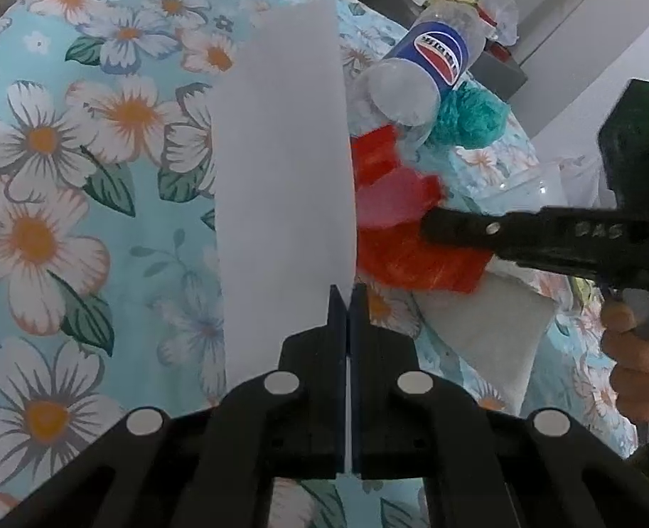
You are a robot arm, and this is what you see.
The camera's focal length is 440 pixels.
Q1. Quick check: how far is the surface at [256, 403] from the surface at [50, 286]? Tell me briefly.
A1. Close to 120 millimetres.

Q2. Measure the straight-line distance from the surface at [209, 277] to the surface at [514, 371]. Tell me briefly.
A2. Close to 175 millimetres.

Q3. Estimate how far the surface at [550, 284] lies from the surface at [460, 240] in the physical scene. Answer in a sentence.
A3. The distance is about 201 millimetres.

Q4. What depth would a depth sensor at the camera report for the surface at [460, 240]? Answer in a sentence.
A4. Its depth is about 221 millimetres.

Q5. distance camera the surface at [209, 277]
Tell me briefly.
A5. 193 millimetres from the camera.

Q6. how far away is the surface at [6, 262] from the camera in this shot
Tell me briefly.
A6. 141 millimetres or so.

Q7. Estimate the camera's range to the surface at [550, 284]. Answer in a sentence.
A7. The depth is 365 millimetres.

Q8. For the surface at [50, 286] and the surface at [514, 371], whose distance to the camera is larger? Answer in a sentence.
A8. The surface at [514, 371] is farther.

